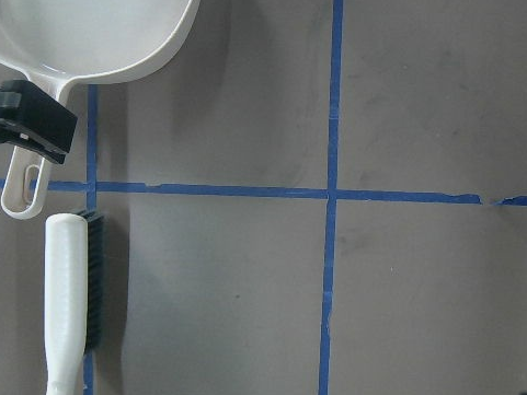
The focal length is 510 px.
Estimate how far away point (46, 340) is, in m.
0.466
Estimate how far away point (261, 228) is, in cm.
51.6
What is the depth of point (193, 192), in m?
0.513
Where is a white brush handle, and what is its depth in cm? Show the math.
Position in the image: (65, 229)
Edges: (45, 349), (82, 351)
Size in pixels = √((82 - 45)² + (351 - 349)²) = 37 px
Physical size ≈ 3.3 cm
Distance from the camera = focal length × physical size / size in pixels = 510 × 3.3 / 37 = 45.5 cm
